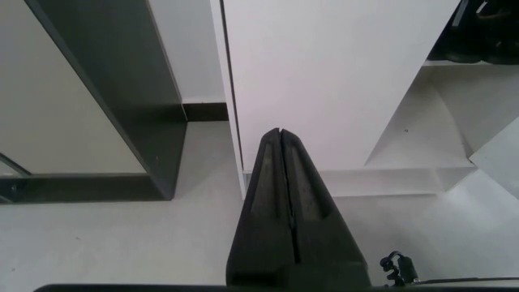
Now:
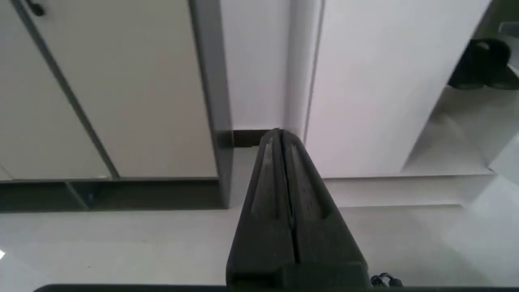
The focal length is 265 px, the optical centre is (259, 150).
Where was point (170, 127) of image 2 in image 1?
[64, 123]
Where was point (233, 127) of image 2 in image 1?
[181, 101]
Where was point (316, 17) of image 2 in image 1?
out of view
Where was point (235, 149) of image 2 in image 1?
[189, 124]
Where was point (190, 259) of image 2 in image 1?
[125, 258]
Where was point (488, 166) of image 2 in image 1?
[469, 158]
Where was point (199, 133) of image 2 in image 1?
[103, 129]
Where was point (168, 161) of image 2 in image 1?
[80, 157]
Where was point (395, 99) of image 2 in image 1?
[350, 87]
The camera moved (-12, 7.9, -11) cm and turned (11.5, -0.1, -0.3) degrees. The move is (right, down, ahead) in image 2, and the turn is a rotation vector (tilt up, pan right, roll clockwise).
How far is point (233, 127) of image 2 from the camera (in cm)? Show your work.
In image 1: (181, 101)
Lens distortion: small
Without the rotation = (181, 101) rotated by (-11.5, 0.1, 0.3) degrees = (183, 154)
Parallax in x = 183 − 233 = -50 px
Pixels from centre = 183 − 259 = -76 px
Depth = (focal length × move right − pixels from centre × move ahead) / parallax = (265 × (-12) − (-76) × (-11)) / (-50) = (-3180 − 836) / (-50) = -4016 / (-50) = 80.3 cm
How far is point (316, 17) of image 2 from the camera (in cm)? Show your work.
In image 1: out of view, so can't triangulate
Estimated depth ≈ 37.1 cm
